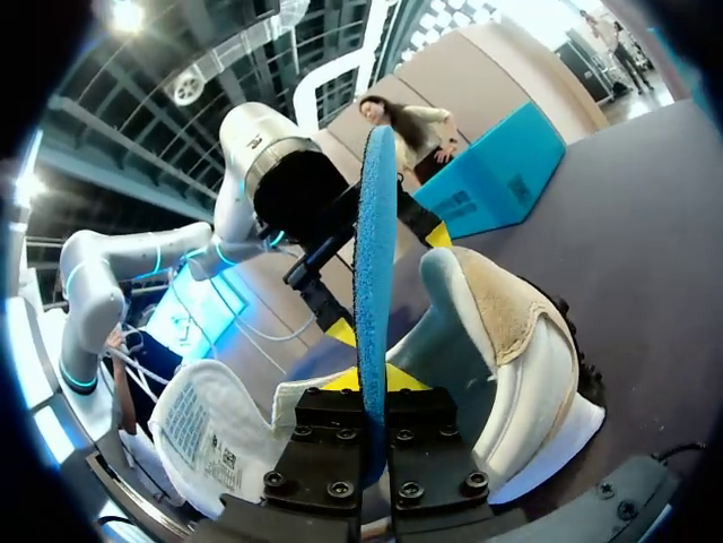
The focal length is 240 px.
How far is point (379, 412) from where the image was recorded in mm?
76

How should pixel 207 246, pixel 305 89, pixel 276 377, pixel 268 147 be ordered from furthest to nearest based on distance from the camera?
pixel 305 89, pixel 276 377, pixel 207 246, pixel 268 147

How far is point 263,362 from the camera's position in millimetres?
1733

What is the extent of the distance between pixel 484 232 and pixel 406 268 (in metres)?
0.291

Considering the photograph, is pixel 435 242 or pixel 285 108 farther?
pixel 285 108

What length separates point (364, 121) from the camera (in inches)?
66.11

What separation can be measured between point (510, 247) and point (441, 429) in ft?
0.995

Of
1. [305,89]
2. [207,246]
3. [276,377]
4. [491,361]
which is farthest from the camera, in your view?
[305,89]

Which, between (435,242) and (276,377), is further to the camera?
(276,377)

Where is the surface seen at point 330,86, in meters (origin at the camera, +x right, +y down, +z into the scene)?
(-1.091, -4.493, 4.161)

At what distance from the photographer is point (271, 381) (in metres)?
1.741

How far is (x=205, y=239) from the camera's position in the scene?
1.635 ft

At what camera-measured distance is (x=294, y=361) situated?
5.983 feet

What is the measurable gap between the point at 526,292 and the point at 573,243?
0.611 feet

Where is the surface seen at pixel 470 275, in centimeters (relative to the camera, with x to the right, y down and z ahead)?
(3.5, -0.1, 8.5)

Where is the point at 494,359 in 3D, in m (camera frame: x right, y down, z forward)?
(0.042, 0.029, 0.074)

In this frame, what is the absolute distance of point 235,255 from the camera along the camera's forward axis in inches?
17.32

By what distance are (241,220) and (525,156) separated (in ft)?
1.539

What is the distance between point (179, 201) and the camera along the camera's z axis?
12.568 feet

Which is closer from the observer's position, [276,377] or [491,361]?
[491,361]

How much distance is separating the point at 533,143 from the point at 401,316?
0.423 metres

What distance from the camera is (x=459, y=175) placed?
0.356 meters

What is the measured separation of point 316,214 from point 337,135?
1.980 m
